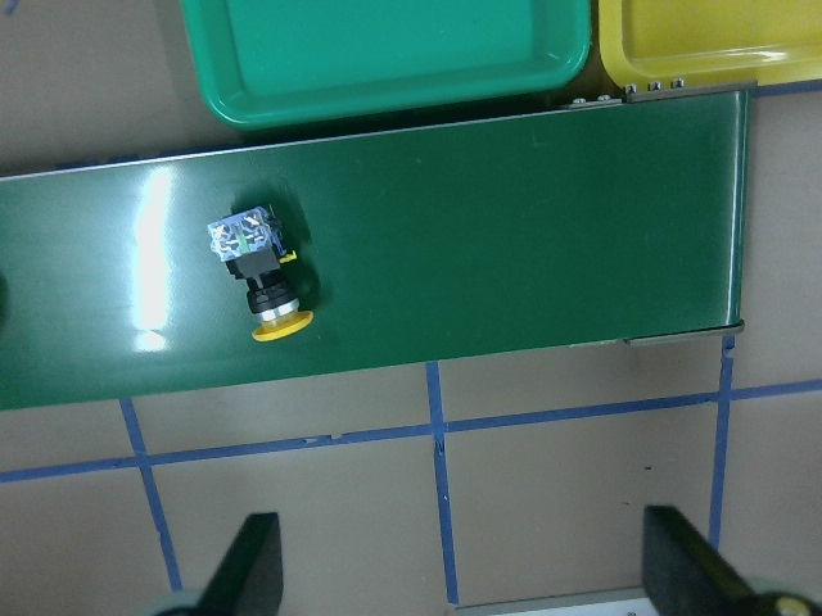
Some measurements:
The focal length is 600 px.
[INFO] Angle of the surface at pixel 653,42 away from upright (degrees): 88
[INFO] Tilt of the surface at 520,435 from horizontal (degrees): 0
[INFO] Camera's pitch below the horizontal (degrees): 72
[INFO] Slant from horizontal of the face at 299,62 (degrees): 3
